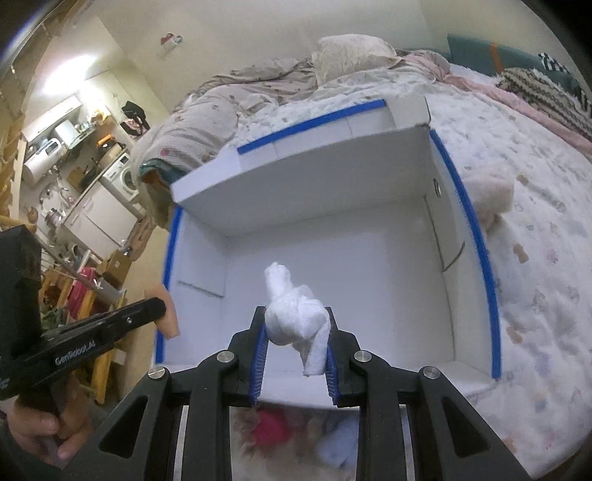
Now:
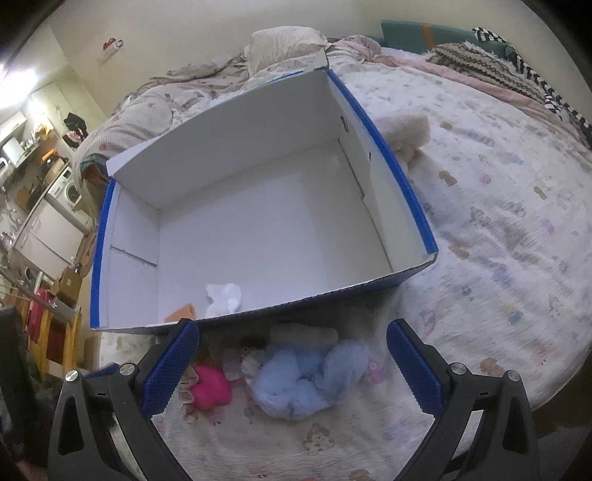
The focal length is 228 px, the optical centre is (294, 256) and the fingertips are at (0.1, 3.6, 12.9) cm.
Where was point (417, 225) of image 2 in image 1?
[491, 338]
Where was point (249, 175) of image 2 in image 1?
[328, 221]
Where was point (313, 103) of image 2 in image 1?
[407, 160]
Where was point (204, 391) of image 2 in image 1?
[264, 433]
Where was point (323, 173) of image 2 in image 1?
[407, 236]
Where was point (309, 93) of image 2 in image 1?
[405, 149]
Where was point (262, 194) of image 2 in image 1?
[342, 247]
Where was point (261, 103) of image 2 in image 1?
[352, 155]
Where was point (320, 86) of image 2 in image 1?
[418, 143]
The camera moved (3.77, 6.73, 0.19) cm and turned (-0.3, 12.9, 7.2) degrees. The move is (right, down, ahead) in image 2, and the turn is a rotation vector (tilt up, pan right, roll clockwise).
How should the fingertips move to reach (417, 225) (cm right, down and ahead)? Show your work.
Same point in image 1: (491, 338)
Lens distortion: too large to triangulate
Estimated depth ≈ 12.7 cm
Right of the camera ≈ 7.7 cm
Down from the camera ≈ -1.9 cm
From the fingertips = (right, down, depth) − fingertips = (7.7, -1.9, 12.7) − (0.1, 3.6, 12.9) = (7.6, -5.5, -0.2) cm
Between the fingers? no
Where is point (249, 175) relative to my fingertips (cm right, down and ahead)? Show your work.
Same point in image 1: (328, 221)
Lens distortion: too large to triangulate
Estimated depth ≈ 31.7 cm
Right of the camera ≈ -6.7 cm
Down from the camera ≈ -12.0 cm
From the fingertips = (right, down, depth) − fingertips = (-6.7, -12.0, 31.7) − (0.1, 3.6, 12.9) = (-6.8, -15.6, 18.8) cm
Between the fingers? no
